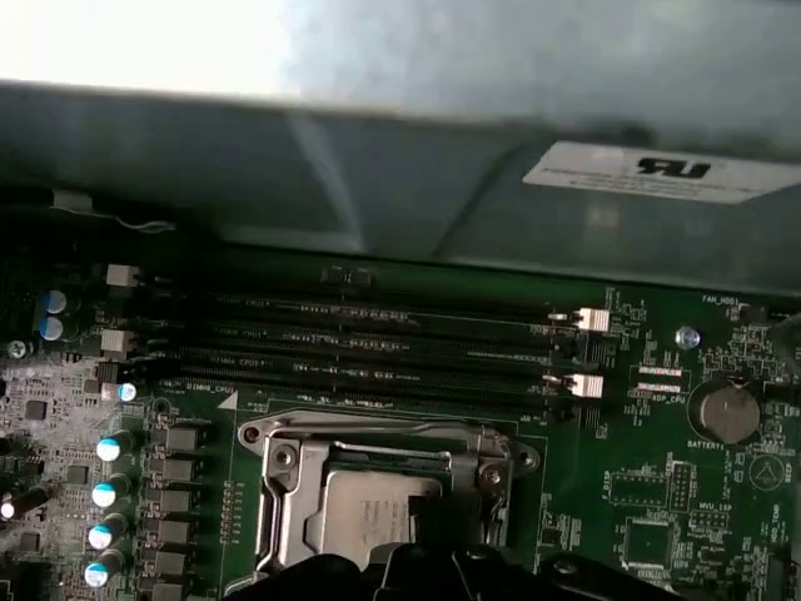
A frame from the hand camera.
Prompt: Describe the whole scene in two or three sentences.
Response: The photo looks into a computer, where a green motherboard holds a processor in a metal socket frame, with long black memory slots above it. Blue-and-white topped capacitors line the left side, and a round silver battery sits on the right. A grey metal panel with a white label crosses the top, and a dark gripper reaches in from the bottom edge.

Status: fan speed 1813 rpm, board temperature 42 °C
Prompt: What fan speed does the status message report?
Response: The reported fan speed is 1813 rpm.

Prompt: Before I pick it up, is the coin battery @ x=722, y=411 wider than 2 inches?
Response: no

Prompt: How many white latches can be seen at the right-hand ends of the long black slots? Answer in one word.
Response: Two

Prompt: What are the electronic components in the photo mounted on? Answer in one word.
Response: Motherboard

